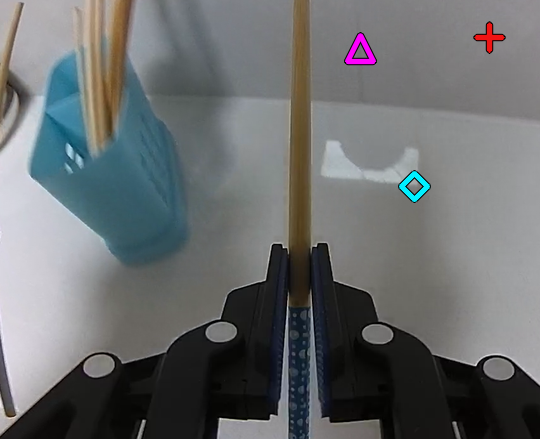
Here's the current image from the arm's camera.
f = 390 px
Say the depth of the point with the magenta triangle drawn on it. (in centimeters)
31.8 cm
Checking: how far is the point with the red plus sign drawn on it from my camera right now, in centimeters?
26.5 cm
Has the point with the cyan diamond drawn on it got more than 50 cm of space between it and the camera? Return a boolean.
false
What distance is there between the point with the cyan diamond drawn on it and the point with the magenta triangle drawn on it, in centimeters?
13.3 cm
